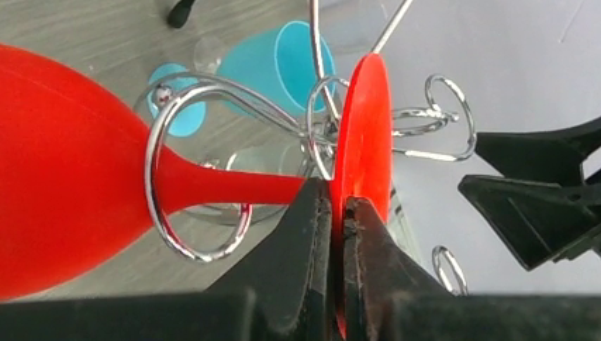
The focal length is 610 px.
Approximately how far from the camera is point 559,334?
0.033 m

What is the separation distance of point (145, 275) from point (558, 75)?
54.0 centimetres

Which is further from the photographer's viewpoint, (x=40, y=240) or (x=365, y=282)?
(x=40, y=240)

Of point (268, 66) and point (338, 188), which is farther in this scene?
point (268, 66)

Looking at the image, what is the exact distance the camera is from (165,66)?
619 millimetres

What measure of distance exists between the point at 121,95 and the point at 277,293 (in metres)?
0.526

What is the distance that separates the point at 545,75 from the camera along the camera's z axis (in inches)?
29.50

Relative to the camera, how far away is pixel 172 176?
0.173 metres

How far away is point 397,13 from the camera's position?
74.6cm

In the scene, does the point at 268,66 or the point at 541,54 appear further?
the point at 541,54

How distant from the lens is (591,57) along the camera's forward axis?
0.711 meters

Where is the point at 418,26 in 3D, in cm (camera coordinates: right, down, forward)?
(16.2, -19.6, 80.6)

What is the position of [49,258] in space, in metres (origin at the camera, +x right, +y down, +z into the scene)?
(-0.067, 0.023, 0.172)

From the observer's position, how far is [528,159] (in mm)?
485

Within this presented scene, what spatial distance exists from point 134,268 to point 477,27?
507 millimetres

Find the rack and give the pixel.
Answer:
[180, 231]

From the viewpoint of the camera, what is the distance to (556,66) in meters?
0.738
